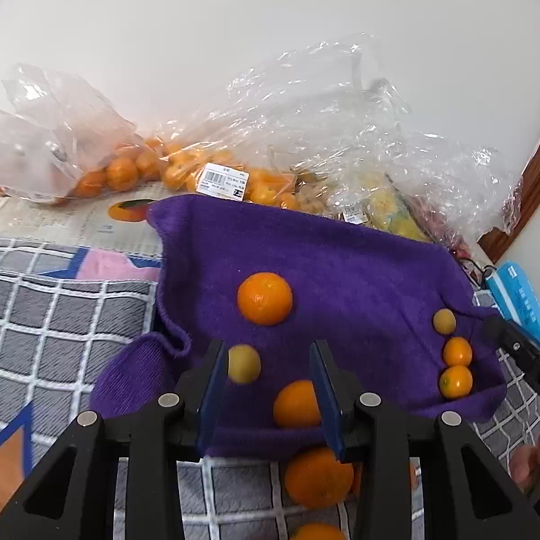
> Width of the round mandarin please. Tell me briefly.
Measured across, the round mandarin comes to 1.6 inches.
> Estimate depth: the round mandarin. Use a full sentence.
The camera sees the round mandarin at a depth of 7.7 inches.
> how far apart the purple towel at [363, 279] and the round mandarin at [264, 298]
Use a full sentence.
The direct distance between the purple towel and the round mandarin works out to 5.3 inches.
